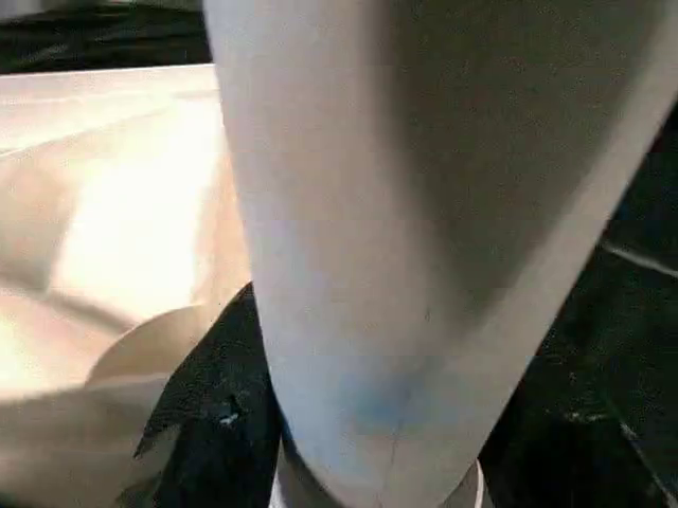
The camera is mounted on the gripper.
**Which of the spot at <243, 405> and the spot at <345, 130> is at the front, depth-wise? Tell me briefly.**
The spot at <345, 130> is closer.

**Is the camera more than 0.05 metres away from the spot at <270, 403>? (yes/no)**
yes

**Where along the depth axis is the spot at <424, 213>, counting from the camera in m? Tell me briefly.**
It's about 0.045 metres away.

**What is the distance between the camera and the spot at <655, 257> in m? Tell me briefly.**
Close to 0.205 metres.

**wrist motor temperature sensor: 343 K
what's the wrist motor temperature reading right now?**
343 K

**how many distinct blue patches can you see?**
there's one blue patch.

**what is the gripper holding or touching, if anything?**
can't tell from this view

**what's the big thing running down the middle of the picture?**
it's a smooth, pale object that narrows toward the bottom, but it's hard to say exactly what it is.

